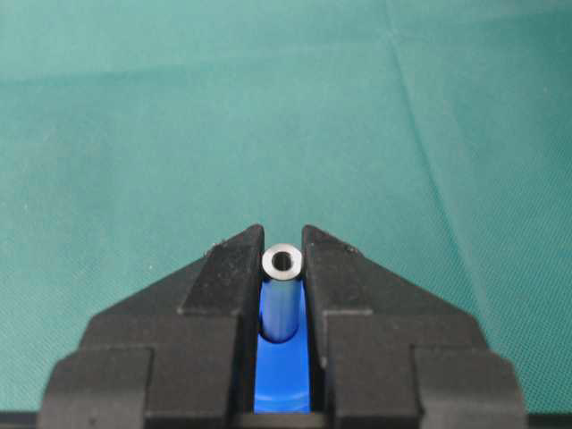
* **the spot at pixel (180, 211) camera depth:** 262 mm
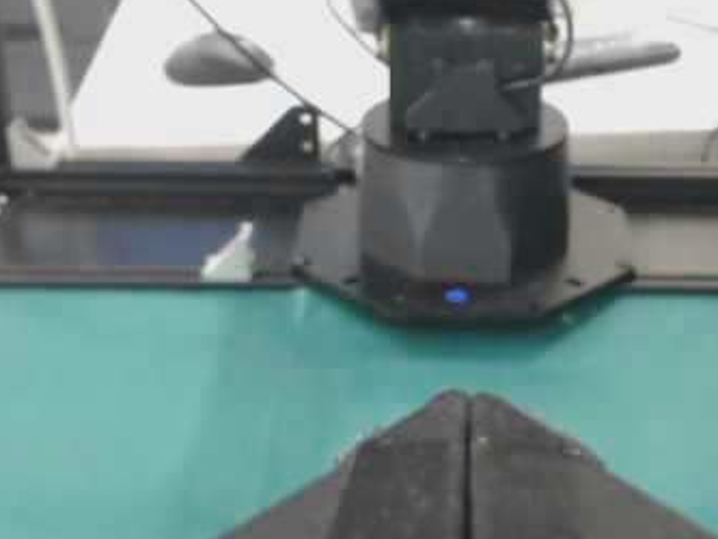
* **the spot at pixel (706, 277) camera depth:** 817 mm
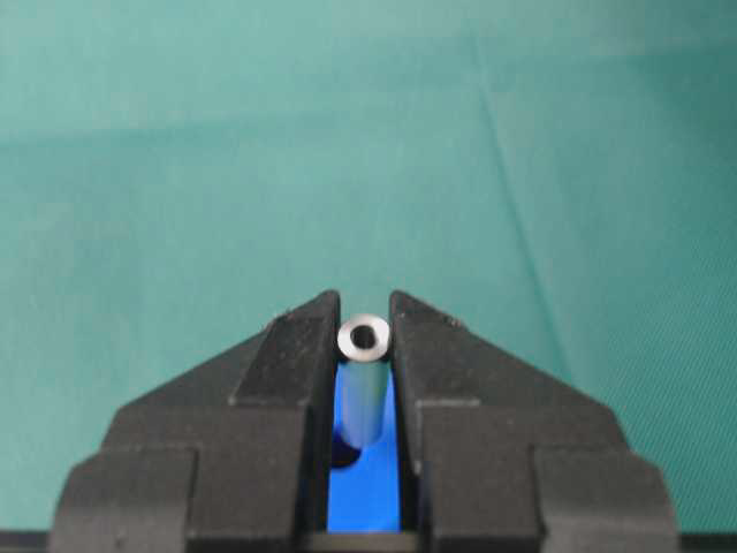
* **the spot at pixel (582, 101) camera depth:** 322 mm
